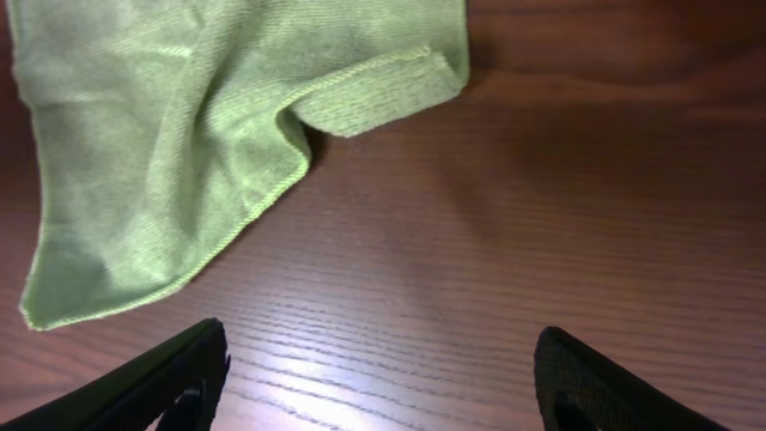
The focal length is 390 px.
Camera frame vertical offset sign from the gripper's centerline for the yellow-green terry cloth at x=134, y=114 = up
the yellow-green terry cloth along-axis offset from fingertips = 160 mm
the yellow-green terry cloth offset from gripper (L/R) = left: 147 mm
